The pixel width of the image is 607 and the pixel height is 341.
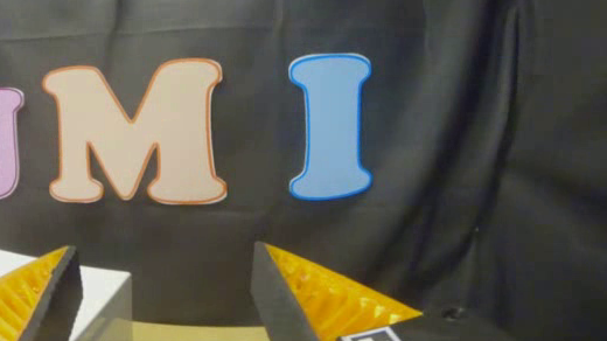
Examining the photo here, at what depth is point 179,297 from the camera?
724 millimetres

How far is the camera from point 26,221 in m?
0.65

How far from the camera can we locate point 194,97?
0.65 meters

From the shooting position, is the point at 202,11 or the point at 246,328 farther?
the point at 246,328

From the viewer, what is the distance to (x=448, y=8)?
0.67 m

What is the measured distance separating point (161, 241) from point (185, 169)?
17.4 cm

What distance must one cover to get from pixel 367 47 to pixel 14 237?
88.7 cm

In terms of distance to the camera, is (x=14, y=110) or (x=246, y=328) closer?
(x=14, y=110)

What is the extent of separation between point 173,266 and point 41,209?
318mm

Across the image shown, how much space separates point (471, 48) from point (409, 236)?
16.98 inches

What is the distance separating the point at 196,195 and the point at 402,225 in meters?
0.41

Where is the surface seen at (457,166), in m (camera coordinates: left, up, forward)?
(-0.323, -0.008, 0.734)

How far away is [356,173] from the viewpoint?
2.321 feet

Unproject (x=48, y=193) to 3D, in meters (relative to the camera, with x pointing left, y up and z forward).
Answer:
(0.517, -0.078, 0.647)

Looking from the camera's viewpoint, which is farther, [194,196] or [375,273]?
[375,273]

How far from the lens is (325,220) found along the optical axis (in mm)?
720

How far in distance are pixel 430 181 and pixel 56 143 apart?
759mm

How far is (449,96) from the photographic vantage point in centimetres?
69.1

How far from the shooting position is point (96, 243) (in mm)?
680

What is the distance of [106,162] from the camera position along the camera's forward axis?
64.9cm

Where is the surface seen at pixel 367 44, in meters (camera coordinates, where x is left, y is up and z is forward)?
(-0.132, 0.253, 0.665)
